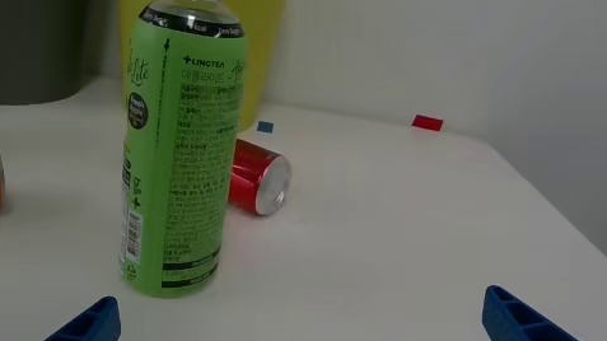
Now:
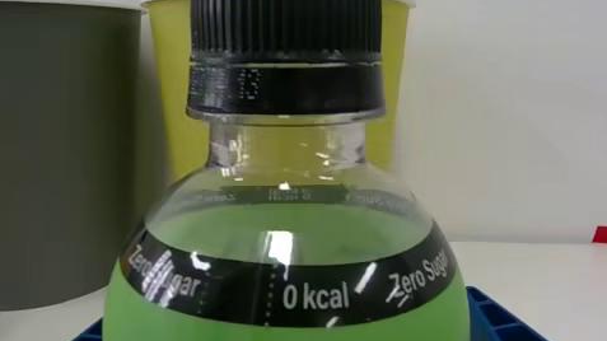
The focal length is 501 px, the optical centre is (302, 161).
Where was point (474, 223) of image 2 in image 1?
[333, 99]
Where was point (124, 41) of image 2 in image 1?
out of view
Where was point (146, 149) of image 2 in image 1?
[93, 4]
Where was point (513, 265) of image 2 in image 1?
[351, 128]
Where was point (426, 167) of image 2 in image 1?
[305, 53]
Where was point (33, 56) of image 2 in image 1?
out of view
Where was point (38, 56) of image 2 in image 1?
out of view
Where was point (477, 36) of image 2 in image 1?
out of view
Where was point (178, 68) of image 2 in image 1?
out of view
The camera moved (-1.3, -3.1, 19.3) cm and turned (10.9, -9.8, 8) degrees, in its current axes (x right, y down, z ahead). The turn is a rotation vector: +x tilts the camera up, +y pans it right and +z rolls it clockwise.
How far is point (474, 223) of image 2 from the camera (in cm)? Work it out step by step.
Same point in image 1: (333, 99)
Lens distortion: small
With the camera's turn undone = (333, 99) rotated by (-10.9, 9.8, -8) degrees = (418, 184)
Disparity in x = 418 - 474 = -56 px
Pixels from centre = 418 - 302 = 116 px
Depth = (focal length * move right - pixels from centre * move ahead) / disparity = (501 * (-1.3) - 116 * 19.3) / (-56) = (-651.3 - 2238.8) / (-56) = -2890.1 / (-56) = 51.6 cm
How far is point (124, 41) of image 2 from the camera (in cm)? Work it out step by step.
Same point in image 1: out of view, so can't triangulate
Estimated depth ≈ 38.9 cm
